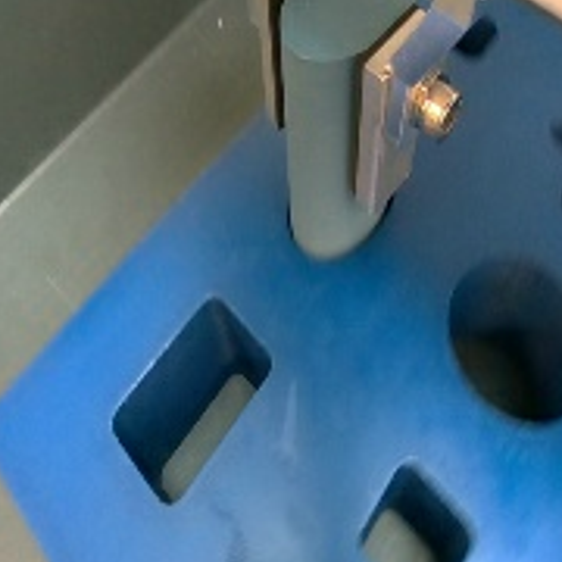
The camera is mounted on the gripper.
what's the real distance the point at x=401, y=551 to the point at x=48, y=273
[mm] Roughly is fine. -> about 174 millimetres
depth check: the point at x=17, y=398 beyond the point at x=266, y=29? -> yes
How far is the point at x=266, y=29 from the point at x=17, y=398 (mm)? Roughly is fine. -> about 111 millimetres
Please give distance of the point at x=57, y=460 from the point at x=29, y=554. [mm] Roughly is fine. -> about 59 millimetres
